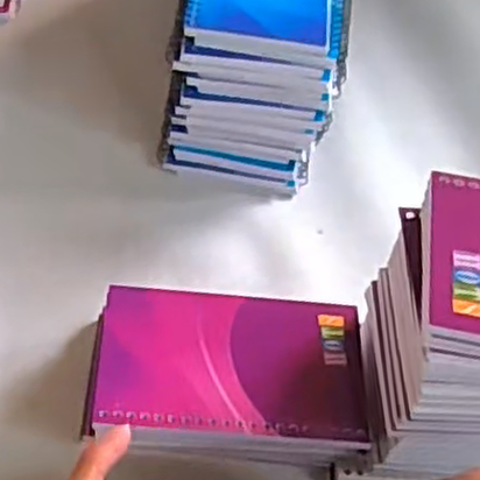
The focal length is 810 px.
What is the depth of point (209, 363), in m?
0.40
